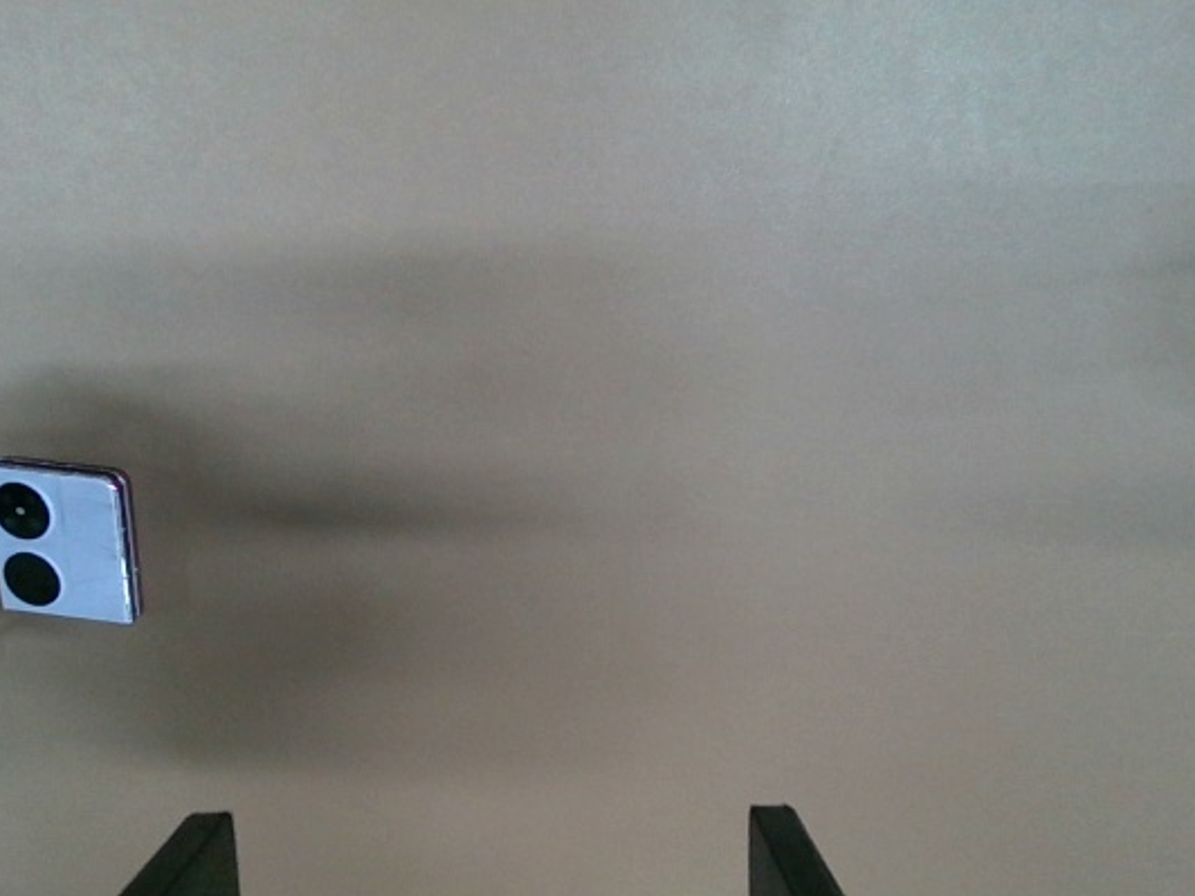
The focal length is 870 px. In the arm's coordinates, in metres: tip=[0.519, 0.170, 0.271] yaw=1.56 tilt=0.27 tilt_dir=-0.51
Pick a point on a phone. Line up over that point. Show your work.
Phone: at (59, 542)
Going straight down, the gripper lands at: (596, 435)
Gap right in the picture ≈ -0.280 m
Gap up in the picture ≈ -0.060 m
Picture right, in the arm's axes = (cos(yaw), sin(yaw)) = (cos(1.56), sin(1.56)) = (0.011, 1.000)
Picture up, in the arm's axes = (-sin(yaw), cos(yaw)) = (-1.000, 0.011)
Move = gap right * picture right + gap up * picture up = -0.280 * (0.011, 1.000) + (-0.060) * (-1.000, 0.011) = (0.057, -0.281) m
Goal = tip + move = (0.519, 0.170) + (0.057, -0.281) = (0.576, -0.111) m
Length of the move = sqrt(0.057^2 + (-0.281)^2) = 0.287 m
Already lined up (within 0.02 m)? 0.287 >= 0.02, so no
